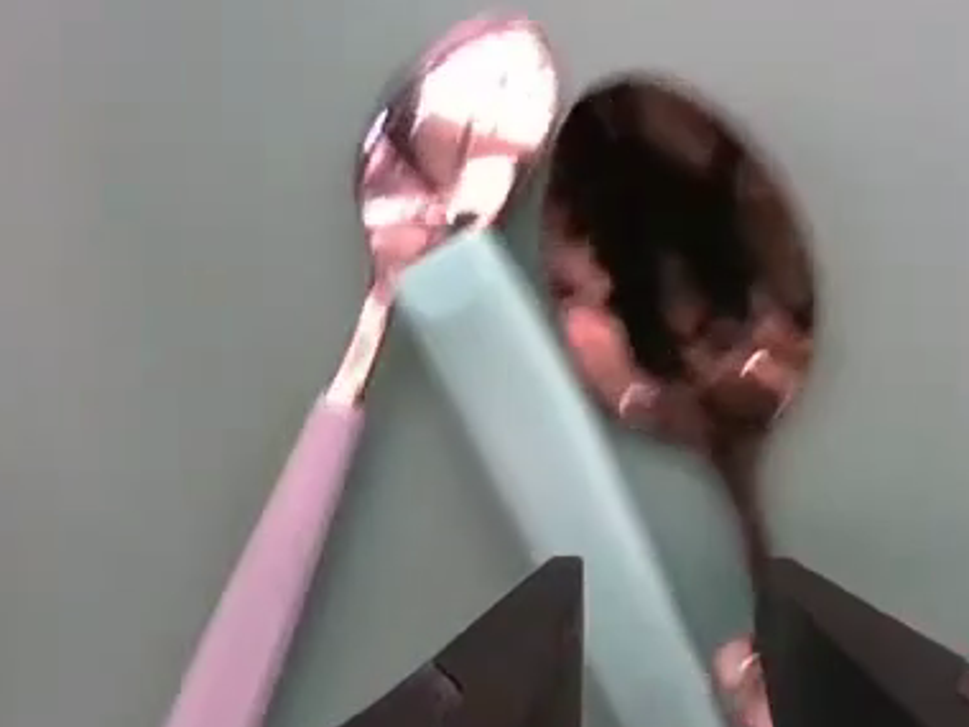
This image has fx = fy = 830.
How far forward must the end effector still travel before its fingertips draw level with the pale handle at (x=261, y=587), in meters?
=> It's 0.03 m.
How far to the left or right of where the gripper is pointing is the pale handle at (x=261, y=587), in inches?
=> Probably 3 in left.
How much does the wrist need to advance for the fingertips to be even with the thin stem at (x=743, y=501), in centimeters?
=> 2 cm.
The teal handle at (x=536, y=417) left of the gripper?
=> yes
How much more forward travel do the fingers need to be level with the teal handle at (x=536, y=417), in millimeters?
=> About 27 mm, forward only.
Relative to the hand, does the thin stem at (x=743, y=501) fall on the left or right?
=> For the thin stem at (x=743, y=501), it's right.
